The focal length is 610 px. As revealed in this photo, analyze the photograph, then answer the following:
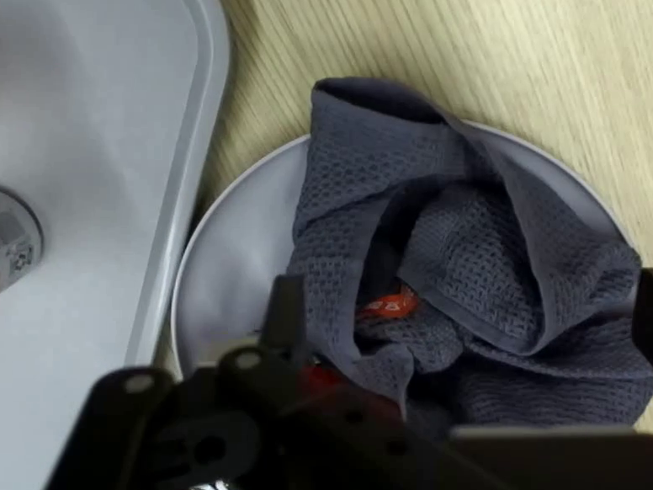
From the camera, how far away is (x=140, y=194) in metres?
0.342

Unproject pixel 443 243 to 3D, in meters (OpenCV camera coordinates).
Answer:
(0.057, -0.001, 0.299)

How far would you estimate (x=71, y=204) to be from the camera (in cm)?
34.9

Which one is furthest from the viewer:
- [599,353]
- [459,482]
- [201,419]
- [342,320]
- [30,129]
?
[30,129]

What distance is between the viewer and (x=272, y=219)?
0.337 m

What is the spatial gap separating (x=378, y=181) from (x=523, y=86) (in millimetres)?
91

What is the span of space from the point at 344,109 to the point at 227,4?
88mm

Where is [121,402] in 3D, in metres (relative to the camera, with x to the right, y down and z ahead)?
(-0.033, 0.026, 0.103)

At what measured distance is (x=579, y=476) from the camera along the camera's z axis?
0.084 meters

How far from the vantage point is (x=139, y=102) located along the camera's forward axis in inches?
12.72

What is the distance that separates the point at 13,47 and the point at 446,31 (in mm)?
221

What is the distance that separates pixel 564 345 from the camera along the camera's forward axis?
31.6 cm

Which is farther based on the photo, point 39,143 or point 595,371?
point 39,143

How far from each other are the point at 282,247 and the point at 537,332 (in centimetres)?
14.2

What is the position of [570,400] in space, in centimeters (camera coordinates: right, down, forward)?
(12.5, 8.0, 31.3)

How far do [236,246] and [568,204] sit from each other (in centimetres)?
17.8

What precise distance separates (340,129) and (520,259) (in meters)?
0.107

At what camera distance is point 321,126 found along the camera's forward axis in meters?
0.280

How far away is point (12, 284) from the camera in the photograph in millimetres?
374

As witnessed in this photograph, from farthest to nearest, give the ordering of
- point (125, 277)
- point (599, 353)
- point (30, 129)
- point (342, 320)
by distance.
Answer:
point (125, 277) > point (30, 129) > point (599, 353) > point (342, 320)

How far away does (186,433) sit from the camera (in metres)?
0.104

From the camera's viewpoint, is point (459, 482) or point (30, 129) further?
point (30, 129)
